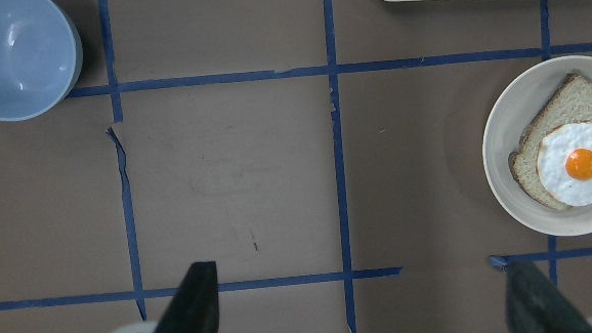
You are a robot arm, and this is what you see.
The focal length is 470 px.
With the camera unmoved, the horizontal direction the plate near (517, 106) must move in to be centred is left.
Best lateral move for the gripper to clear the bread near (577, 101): left.
